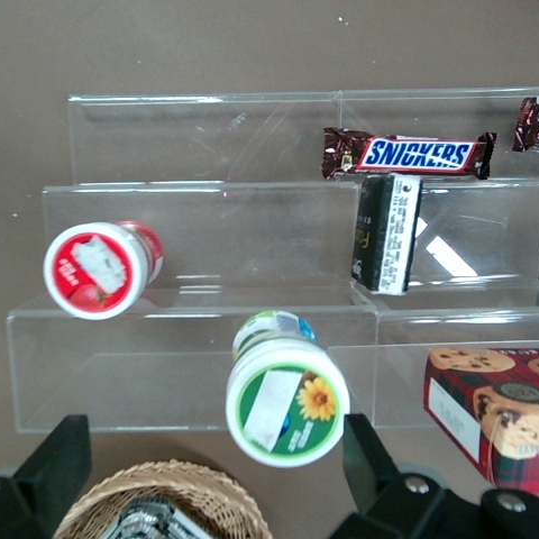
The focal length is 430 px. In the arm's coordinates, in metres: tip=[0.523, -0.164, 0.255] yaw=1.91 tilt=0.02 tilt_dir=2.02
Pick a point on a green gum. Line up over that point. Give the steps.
Green gum: at (285, 400)
Going straight down, the gripper lands at: (222, 378)
Error right in the image: about 0.028 m
Error up in the image: about -0.009 m
Image right, in the arm's axes = (cos(yaw), sin(yaw)) = (cos(1.91), sin(1.91)) = (-0.333, 0.943)
Image up, in the arm's axes = (-sin(yaw), cos(yaw)) = (-0.943, -0.333)
Move = error right * image right + error up * image up = 0.028 * (-0.333, 0.943) + (-0.009) * (-0.943, -0.333) = (-0.001, 0.029) m
Target = tip + move = (0.523, -0.164) + (-0.001, 0.029) = (0.522, -0.135) m
Distance to move = sqrt((-0.001)^2 + 0.029^2) = 0.029 m
Already lined up (within 0.02 m)? 0.029 >= 0.02, so no
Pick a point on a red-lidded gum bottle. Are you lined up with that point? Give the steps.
Red-lidded gum bottle: at (97, 271)
Going straight down, the gripper lands at: (222, 378)
Error right in the image: about -0.071 m
Error up in the image: about 0.043 m
Image right, in the arm's axes = (cos(yaw), sin(yaw)) = (cos(1.91), sin(1.91)) = (-0.333, 0.943)
Image up, in the arm's axes = (-sin(yaw), cos(yaw)) = (-0.943, -0.333)
Move = error right * image right + error up * image up = -0.071 * (-0.333, 0.943) + 0.043 * (-0.943, -0.333) = (-0.017, -0.081) m
Target = tip + move = (0.523, -0.164) + (-0.017, -0.081) = (0.506, -0.245) m
Distance to move = sqrt((-0.017)^2 + (-0.081)^2) = 0.083 m
Lined up (within 0.02 m)? 0.083 >= 0.02, so no
